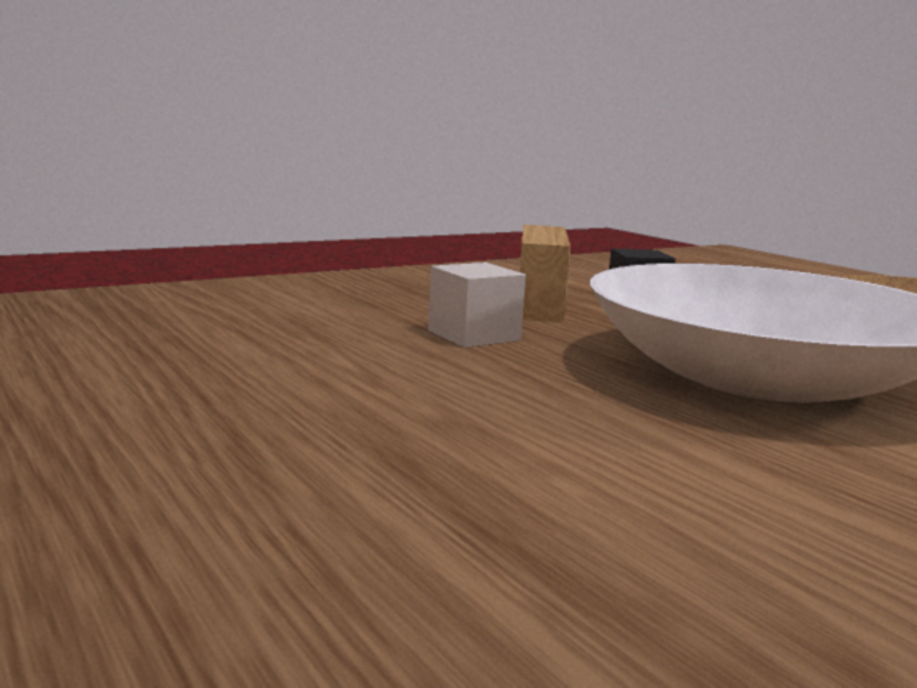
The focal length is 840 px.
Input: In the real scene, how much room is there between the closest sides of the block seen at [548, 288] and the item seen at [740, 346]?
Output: approximately 4.0 cm
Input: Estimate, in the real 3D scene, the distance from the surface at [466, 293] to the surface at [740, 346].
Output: approximately 15.7 cm
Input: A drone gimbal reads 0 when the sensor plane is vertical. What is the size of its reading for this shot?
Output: approximately 15 degrees
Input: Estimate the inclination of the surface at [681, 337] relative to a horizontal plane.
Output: approximately 57 degrees
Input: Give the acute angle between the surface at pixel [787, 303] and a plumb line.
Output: approximately 42 degrees
